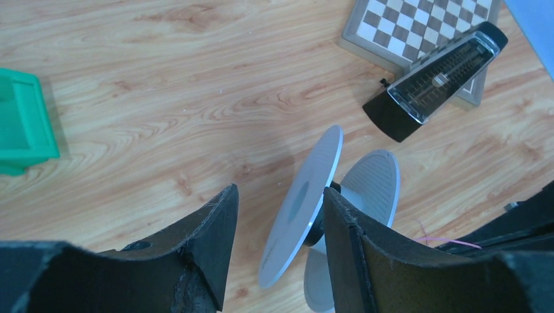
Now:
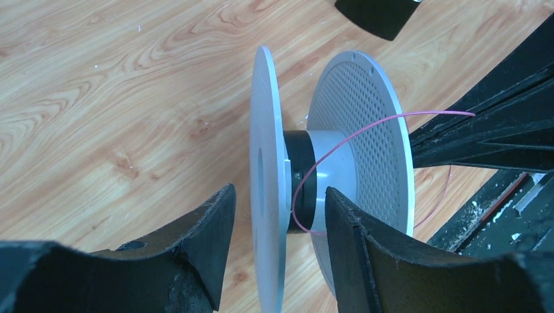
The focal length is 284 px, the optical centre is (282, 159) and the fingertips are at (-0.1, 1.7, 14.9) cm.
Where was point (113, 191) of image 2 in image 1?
[170, 201]
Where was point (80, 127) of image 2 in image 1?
[161, 149]
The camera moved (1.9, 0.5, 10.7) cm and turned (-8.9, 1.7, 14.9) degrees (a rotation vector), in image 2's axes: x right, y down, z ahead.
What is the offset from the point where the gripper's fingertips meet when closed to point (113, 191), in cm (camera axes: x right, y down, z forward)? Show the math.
In image 1: (170, 201)
Lens distortion: small
Corrected for the turn = (170, 201) rotated by (8.9, -1.7, -14.9) degrees = (171, 185)
Shift in x = 171 − 113 = 58 px
Pixels from centre = 171 − 282 = -111 px
Depth = (focal length × move right − pixels from centre × move ahead) ÷ shift = (284 × 1.9 − (-111) × 10.7) ÷ 58 = (539.6 − (-1187.7)) ÷ 58 = 1727.3 ÷ 58 = 29.8 cm
Right of the camera ≈ -17.9 cm
Down from the camera ≈ 3.4 cm
Offset = (right, down, depth) − fingertips = (-17.9, 3.4, 29.8) − (-0.1, 1.7, 14.9) = (-17.8, 1.7, 14.9) cm
Would closing now pinch that exact spot? no
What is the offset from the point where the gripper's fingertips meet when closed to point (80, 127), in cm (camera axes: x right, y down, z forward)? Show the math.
In image 1: (161, 149)
Lens distortion: small
Corrected for the turn = (161, 149) rotated by (8.9, -1.7, -14.9) degrees = (146, 138)
Shift in x = 146 − 80 = 66 px
Pixels from centre = 146 − 282 = -136 px
Depth = (focal length × move right − pixels from centre × move ahead) ÷ shift = (284 × 1.9 − (-136) × 10.7) ÷ 66 = (539.6 − (-1455.2)) ÷ 66 = 1994.8 ÷ 66 = 30.2 cm
Right of the camera ≈ -21.7 cm
Down from the camera ≈ -3.4 cm
Offset = (right, down, depth) − fingertips = (-21.7, -3.4, 30.2) − (-0.1, 1.7, 14.9) = (-21.6, -5.1, 15.3) cm
Would closing now pinch that exact spot? no
